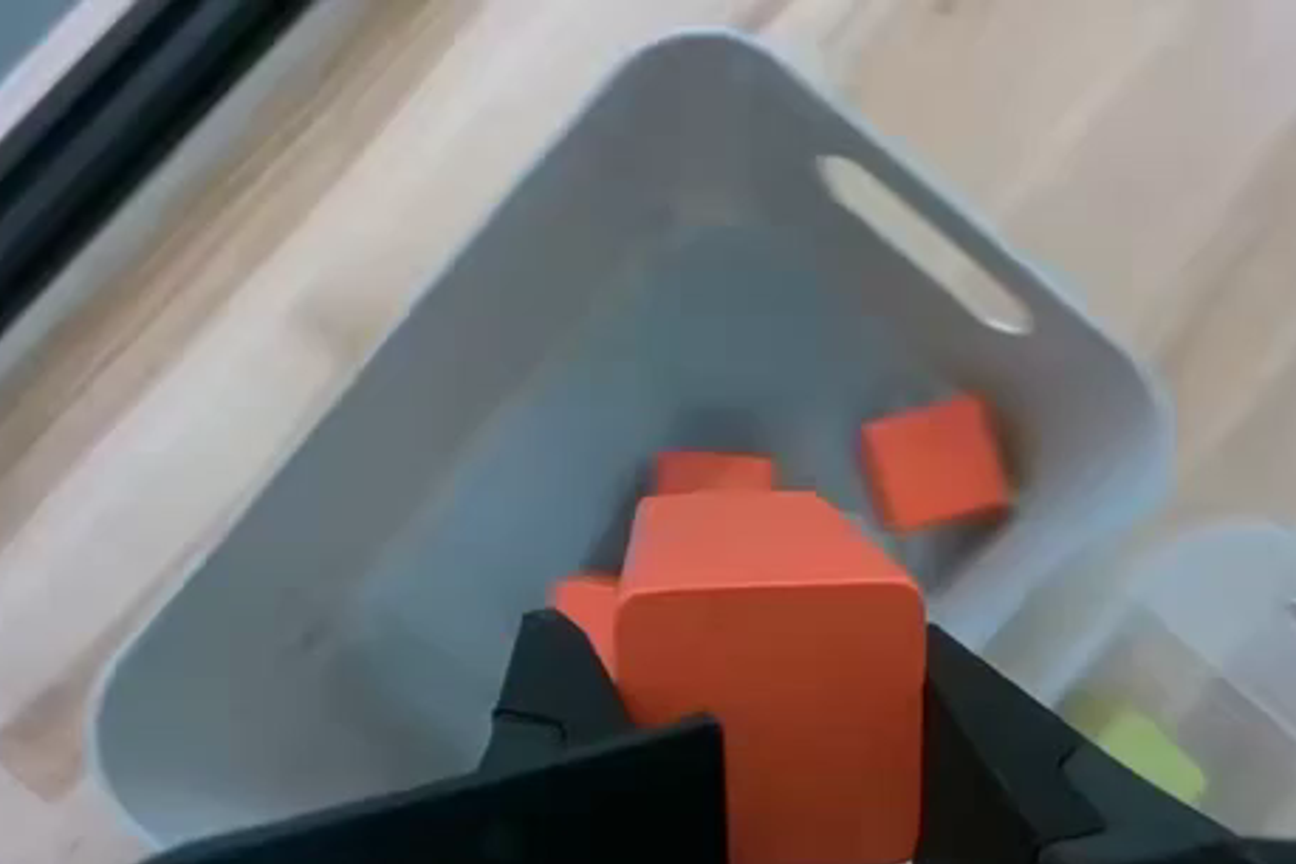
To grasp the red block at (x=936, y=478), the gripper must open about 3.4 cm.
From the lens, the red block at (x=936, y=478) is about 23.3 cm away.
